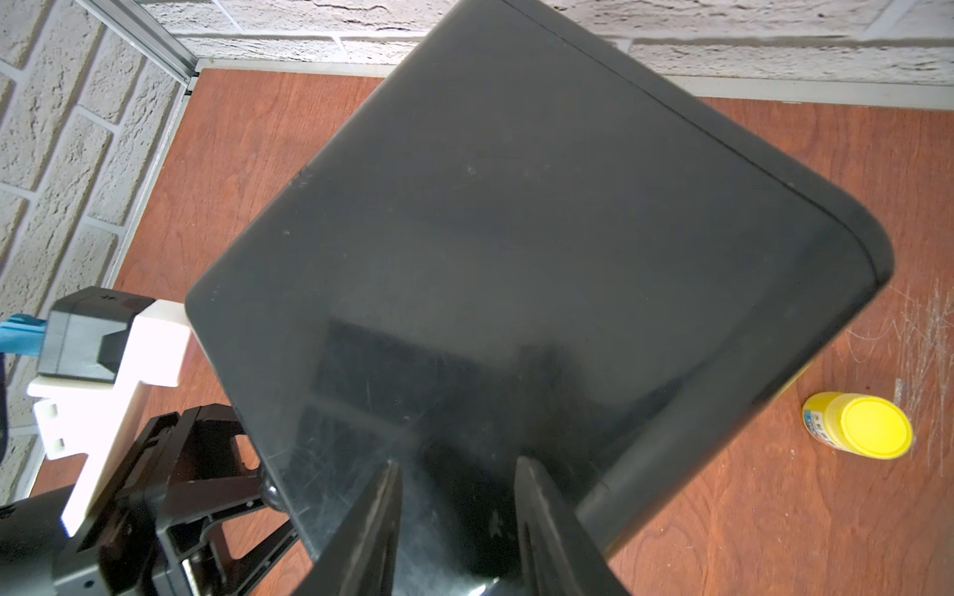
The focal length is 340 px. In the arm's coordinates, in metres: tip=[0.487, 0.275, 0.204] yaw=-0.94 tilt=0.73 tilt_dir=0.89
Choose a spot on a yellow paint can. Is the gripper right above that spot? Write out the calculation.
Yellow paint can: at (856, 423)
Going straight down, the gripper lands at: (466, 483)
Offset right in the image ≈ 0.203 m
Offset up in the image ≈ 0.004 m
Image right, in the arm's axes = (cos(yaw), sin(yaw)) = (cos(-0.94), sin(-0.94)) = (0.590, -0.808)
Image up, in the arm's axes = (-sin(yaw), cos(yaw)) = (0.808, 0.590)
Move = offset right × image right + offset up × image up = 0.203 × (0.590, -0.808) + 0.004 × (0.808, 0.590) = (0.123, -0.162) m
Target = tip + move = (0.487, 0.275) + (0.123, -0.162) = (0.610, 0.113) m
Length of the move = √(0.123² + (-0.162)²) = 0.203 m
Lined up (within 0.02 m)? 0.203 ≥ 0.02, so no
